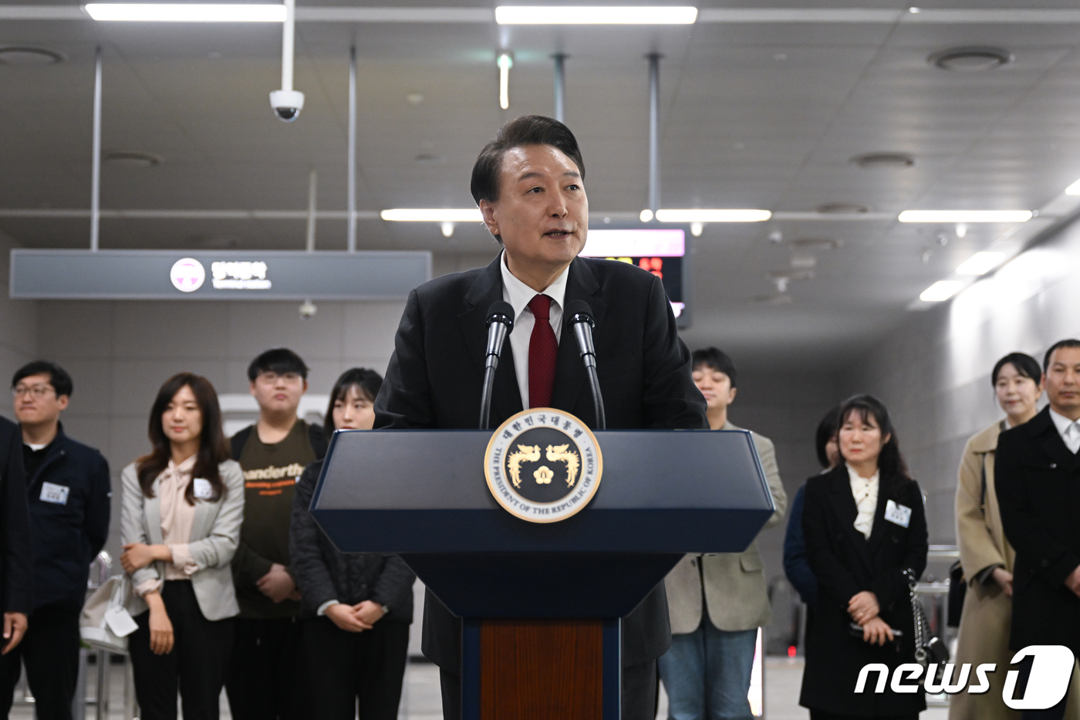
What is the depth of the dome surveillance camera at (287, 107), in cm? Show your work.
Edges: (269, 100), (304, 100)
Actual size ≈ 15.4 cm
Size in the image = 304 − 269 = 35 px
Focal length ≈ 1170 px
Depth = focal length × actual size / size in the image = 1170 × 15.4 / 35 = 514.8 cm
